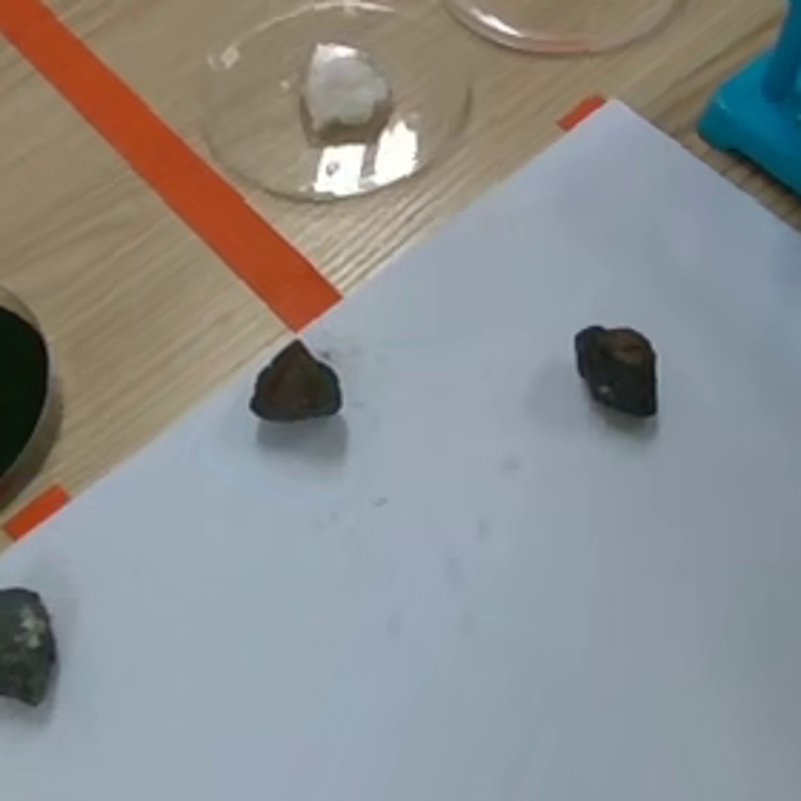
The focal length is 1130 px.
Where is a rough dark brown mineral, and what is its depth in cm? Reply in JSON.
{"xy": [12, 650], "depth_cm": 27.9}
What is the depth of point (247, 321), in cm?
34.4
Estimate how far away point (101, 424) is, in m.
0.331
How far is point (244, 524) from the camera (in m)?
0.309
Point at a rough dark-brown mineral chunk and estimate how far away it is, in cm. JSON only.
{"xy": [616, 364], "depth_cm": 30.1}
